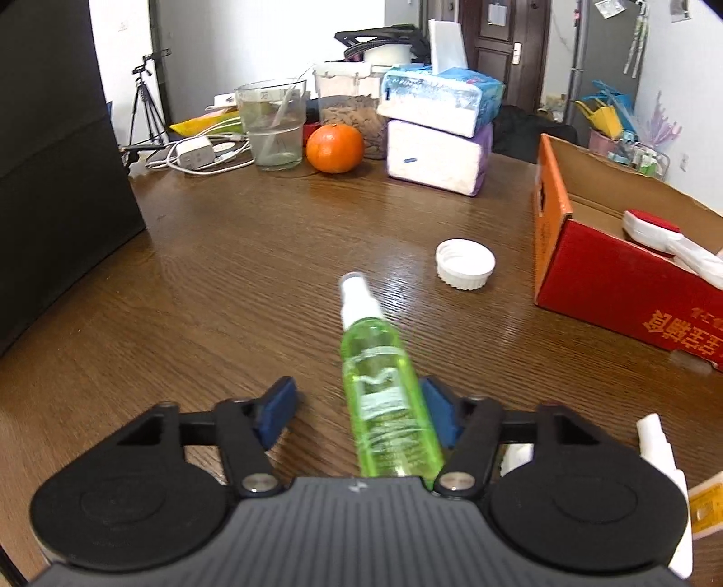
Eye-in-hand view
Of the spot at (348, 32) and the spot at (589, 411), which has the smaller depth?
It looks like the spot at (589, 411) is nearer.

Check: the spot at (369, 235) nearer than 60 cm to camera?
Yes.

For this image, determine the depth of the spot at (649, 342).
It's roughly 18.0 cm from the lens.

